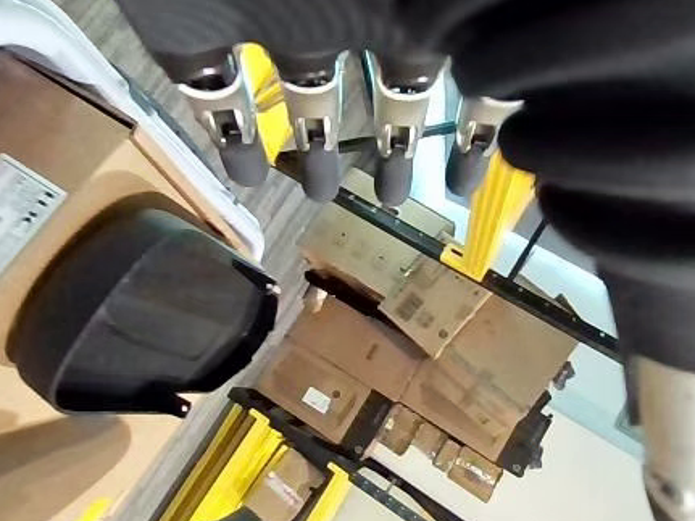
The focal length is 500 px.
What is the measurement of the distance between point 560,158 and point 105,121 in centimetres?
30.9

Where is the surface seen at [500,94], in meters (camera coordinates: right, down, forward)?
(0.019, -0.020, 0.063)

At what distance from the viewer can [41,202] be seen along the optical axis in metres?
0.295

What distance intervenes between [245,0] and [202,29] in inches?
0.47

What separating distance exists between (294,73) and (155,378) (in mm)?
348

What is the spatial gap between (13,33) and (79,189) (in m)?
0.081

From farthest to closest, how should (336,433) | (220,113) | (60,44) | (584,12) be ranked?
(336,433) → (60,44) → (220,113) → (584,12)

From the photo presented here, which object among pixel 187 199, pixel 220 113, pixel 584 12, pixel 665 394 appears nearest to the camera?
pixel 584 12

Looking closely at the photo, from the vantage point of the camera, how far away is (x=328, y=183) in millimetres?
189

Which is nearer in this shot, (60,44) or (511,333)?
(60,44)

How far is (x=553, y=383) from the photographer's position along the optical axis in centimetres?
148.9

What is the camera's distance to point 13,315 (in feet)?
0.988

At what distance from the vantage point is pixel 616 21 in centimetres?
4.5

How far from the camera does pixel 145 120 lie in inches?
12.90

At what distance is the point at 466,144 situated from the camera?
152 mm

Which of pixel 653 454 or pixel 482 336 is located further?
pixel 482 336

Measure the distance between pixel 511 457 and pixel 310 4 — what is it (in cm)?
172.5

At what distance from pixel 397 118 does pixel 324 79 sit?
3.3 centimetres

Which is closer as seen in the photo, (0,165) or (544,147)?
(544,147)

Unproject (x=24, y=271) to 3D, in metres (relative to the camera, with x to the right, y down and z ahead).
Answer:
(-0.183, 0.007, 0.295)

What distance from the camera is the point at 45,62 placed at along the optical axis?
298 millimetres

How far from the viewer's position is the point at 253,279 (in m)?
0.454

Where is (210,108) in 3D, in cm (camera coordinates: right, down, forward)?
(-3.5, -3.9, 13.5)
